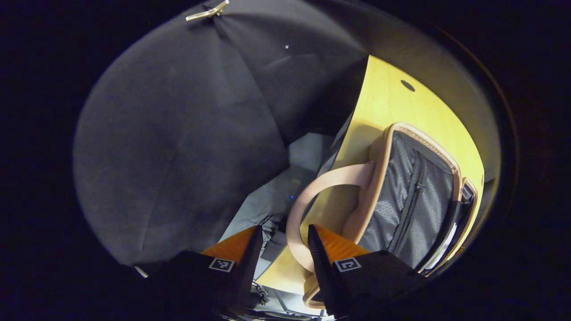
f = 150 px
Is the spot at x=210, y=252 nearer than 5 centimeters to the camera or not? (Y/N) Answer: N
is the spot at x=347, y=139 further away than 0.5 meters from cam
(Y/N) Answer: N
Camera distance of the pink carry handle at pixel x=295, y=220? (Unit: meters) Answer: Its depth is about 0.138 meters.
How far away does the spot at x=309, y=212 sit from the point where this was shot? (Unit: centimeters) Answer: Roughly 17.0 centimeters.
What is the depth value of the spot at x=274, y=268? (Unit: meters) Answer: Maybe 0.159 meters.
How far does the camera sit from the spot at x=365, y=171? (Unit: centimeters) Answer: Approximately 14.1 centimeters.
